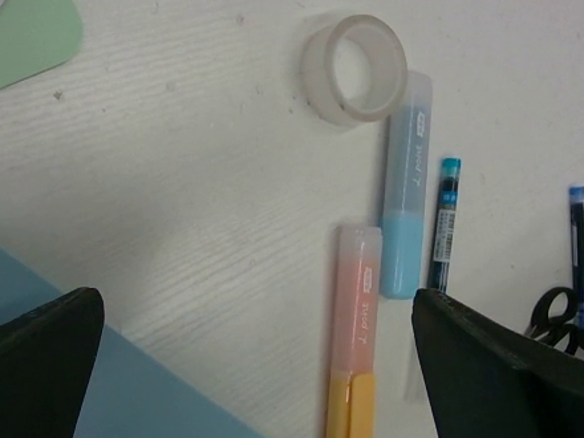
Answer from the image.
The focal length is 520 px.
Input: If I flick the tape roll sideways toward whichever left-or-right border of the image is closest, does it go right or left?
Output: Right.
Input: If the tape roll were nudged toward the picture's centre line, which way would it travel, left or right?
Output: Left.
